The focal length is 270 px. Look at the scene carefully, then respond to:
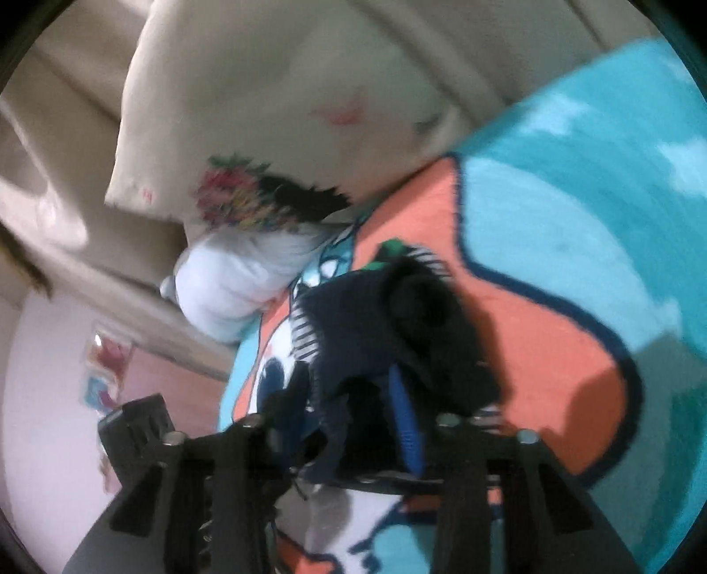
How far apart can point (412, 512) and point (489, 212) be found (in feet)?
0.57

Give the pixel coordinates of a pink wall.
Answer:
[43,397]

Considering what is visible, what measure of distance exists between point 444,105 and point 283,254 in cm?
26.8

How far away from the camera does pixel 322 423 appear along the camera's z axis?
126mm

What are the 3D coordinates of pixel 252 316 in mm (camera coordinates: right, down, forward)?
(-199, 39, 521)

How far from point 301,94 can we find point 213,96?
6.3 cm

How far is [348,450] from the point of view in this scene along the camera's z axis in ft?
0.38

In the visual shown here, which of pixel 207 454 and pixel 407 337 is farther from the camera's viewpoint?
pixel 407 337

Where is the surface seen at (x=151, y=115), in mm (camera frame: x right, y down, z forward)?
(-158, -143, 134)

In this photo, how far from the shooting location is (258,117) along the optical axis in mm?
156

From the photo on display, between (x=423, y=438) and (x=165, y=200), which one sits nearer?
(x=423, y=438)

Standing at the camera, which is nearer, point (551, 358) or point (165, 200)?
point (551, 358)

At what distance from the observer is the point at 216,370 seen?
1560 mm

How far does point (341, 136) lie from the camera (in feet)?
0.60

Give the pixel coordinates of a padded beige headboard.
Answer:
(442,39)

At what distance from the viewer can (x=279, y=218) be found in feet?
0.89

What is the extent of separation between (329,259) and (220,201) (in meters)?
0.14

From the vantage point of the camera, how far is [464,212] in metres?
0.17

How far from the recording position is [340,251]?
306 millimetres
